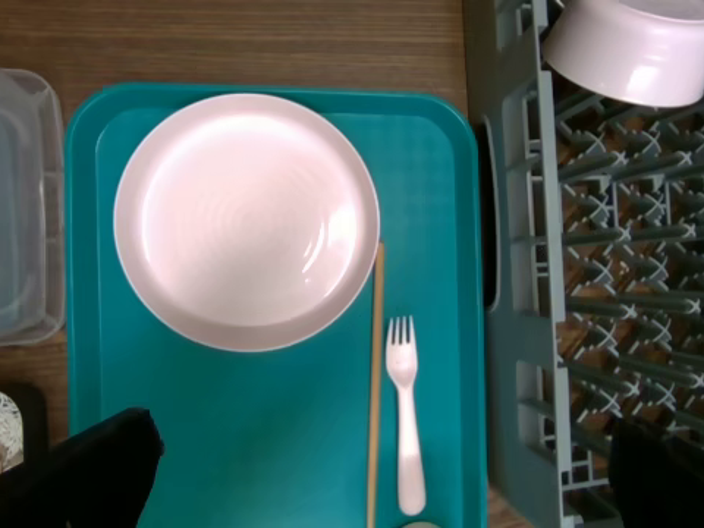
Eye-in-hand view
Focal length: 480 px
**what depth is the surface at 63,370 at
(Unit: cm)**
35.5 cm

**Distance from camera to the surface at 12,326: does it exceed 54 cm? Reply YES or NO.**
NO

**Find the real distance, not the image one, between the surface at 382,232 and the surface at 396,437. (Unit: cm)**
16.4 cm

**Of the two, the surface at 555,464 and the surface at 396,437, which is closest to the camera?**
the surface at 555,464

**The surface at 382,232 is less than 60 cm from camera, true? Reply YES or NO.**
YES

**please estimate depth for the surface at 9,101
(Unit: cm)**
32.1 cm

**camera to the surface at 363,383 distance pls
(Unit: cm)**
37.6 cm

